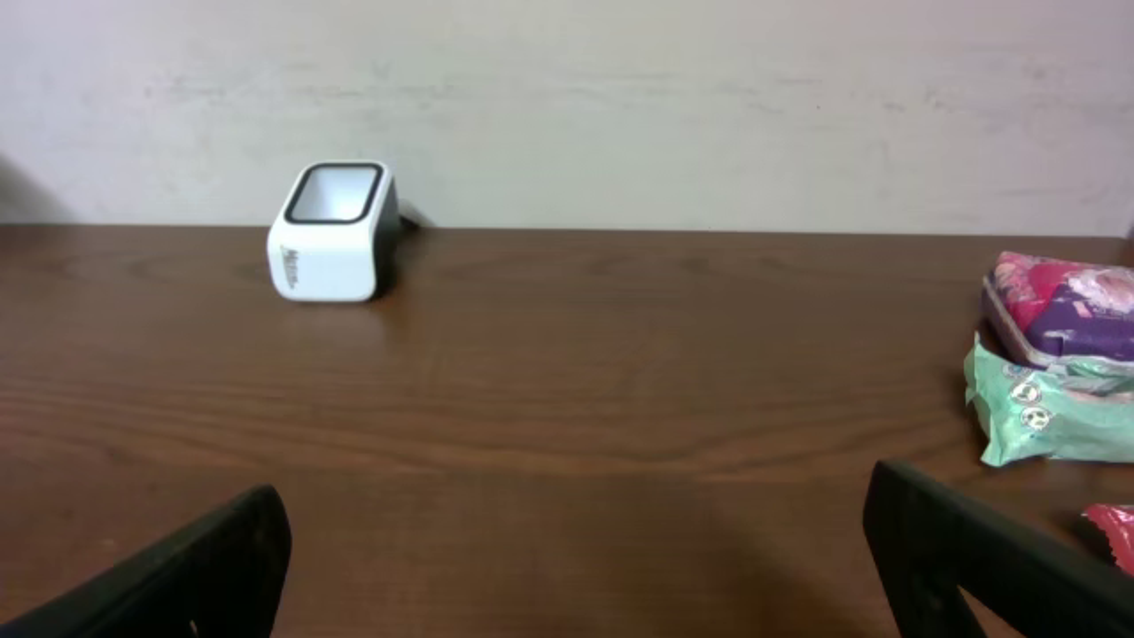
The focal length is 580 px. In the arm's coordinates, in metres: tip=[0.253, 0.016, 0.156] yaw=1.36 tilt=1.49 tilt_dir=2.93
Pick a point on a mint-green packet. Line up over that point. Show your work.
Mint-green packet: at (1056, 415)
Where the gripper would land: below the image
Gap right in the image: about 0.269 m
Gap up in the image: about 0.182 m
Image right, in the arm's axes = (cos(yaw), sin(yaw)) = (cos(1.36), sin(1.36)) = (0.209, 0.978)
Image up, in the arm's axes = (-sin(yaw), cos(yaw)) = (-0.978, 0.209)
Move = gap right * image right + gap up * image up = 0.269 * (0.209, 0.978) + 0.182 * (-0.978, 0.209) = (-0.122, 0.301) m
New position = tip + move = (0.253, 0.016) + (-0.122, 0.301) = (0.131, 0.317) m
Distance to move = sqrt((-0.122)^2 + 0.301^2) = 0.325 m
Already lined up (within 0.02 m)? 0.325 >= 0.02, so no
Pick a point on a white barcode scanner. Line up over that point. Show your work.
White barcode scanner: at (332, 236)
Where the gripper would land: below the image
Gap right in the image: about -0.186 m
Gap up in the image: about 0.362 m
Image right, in the arm's axes = (cos(yaw), sin(yaw)) = (cos(1.36), sin(1.36)) = (0.209, 0.978)
Image up, in the arm's axes = (-sin(yaw), cos(yaw)) = (-0.978, 0.209)
Move = gap right * image right + gap up * image up = -0.186 * (0.209, 0.978) + 0.362 * (-0.978, 0.209) = (-0.393, -0.106) m
New position = tip + move = (0.253, 0.016) + (-0.393, -0.106) = (-0.140, -0.090) m
Distance to move = sqrt((-0.393)^2 + (-0.106)^2) = 0.407 m
Already lined up (within 0.02 m)? 0.407 >= 0.02, so no
